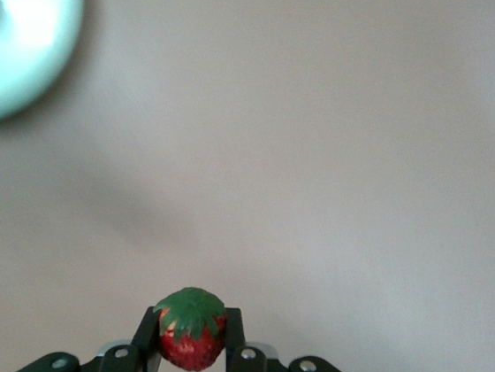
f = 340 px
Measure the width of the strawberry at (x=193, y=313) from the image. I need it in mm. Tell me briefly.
The real-world width of the strawberry at (x=193, y=313) is close to 27 mm.

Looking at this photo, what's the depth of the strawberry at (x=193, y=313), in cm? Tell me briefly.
The strawberry at (x=193, y=313) lies at roughly 13.9 cm from the camera.

